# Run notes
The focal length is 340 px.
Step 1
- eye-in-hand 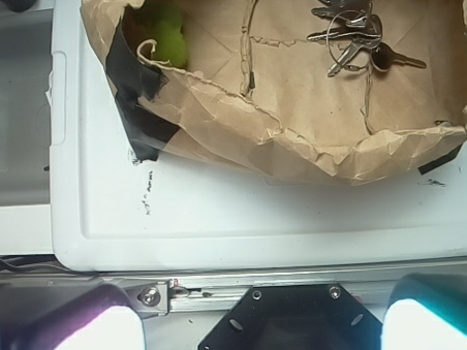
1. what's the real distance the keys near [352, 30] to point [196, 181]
18.4cm
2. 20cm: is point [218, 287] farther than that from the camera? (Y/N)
Y
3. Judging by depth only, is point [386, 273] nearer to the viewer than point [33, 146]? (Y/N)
Y
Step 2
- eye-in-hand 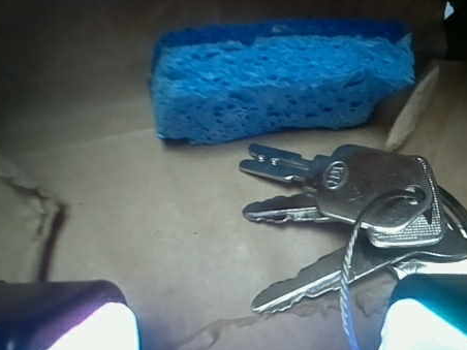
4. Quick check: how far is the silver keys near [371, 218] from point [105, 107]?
8.3cm
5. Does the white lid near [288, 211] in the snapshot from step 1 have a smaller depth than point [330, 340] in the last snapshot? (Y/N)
N
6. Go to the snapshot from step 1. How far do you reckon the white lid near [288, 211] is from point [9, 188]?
25.1cm
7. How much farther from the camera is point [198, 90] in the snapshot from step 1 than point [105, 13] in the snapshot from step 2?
6.3cm
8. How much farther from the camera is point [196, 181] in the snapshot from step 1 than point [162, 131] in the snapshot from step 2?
18.7cm
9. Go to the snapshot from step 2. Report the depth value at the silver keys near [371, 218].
8.2cm
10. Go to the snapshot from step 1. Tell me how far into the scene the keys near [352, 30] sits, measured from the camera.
28.6cm
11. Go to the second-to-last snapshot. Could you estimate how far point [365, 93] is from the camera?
28.2cm
